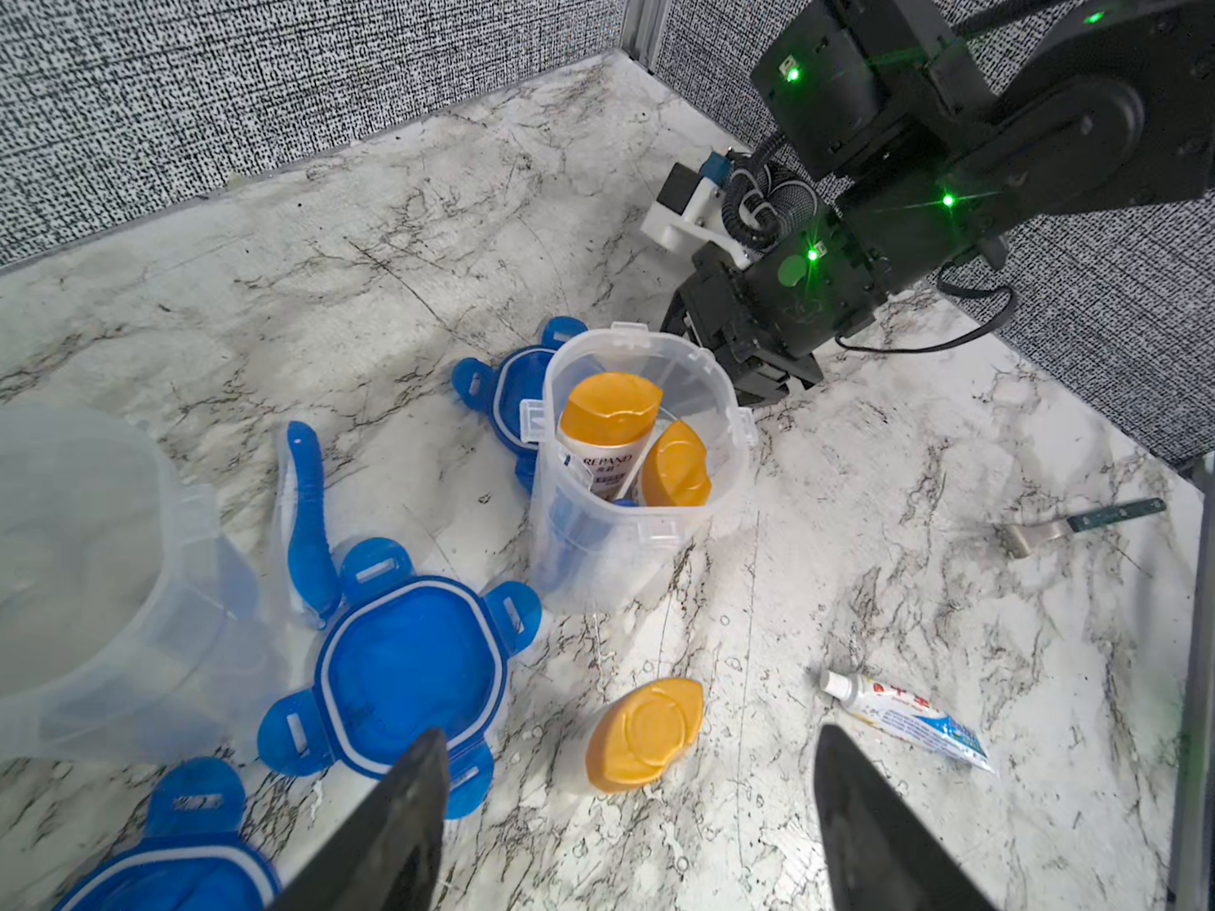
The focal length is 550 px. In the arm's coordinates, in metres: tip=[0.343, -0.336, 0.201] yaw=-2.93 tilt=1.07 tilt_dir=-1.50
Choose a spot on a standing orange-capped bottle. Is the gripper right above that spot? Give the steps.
Standing orange-capped bottle: pixel (645, 731)
Spot straight below the gripper: (518, 796)
Gap right in the image ≈ 0.027 m
Gap up in the image ≈ 0.012 m
Image right, in the arm's axes = (cos(yaw), sin(yaw)) = (cos(-2.93), sin(-2.93)) = (-0.978, -0.210)
Image up, in the arm's axes = (-sin(yaw), cos(yaw)) = (0.210, -0.978)
Move = gap right × image right + gap up × image up = 0.027 × (-0.978, -0.210) + 0.012 × (0.210, -0.978) = (-0.024, -0.017) m
New position = tip + move = (0.343, -0.336) + (-0.024, -0.017) = (0.319, -0.353) m
Distance to move = √((-0.024)² + (-0.017)²) = 0.029 m
Lined up (within 0.02 m)? 0.029 ≥ 0.02, so no
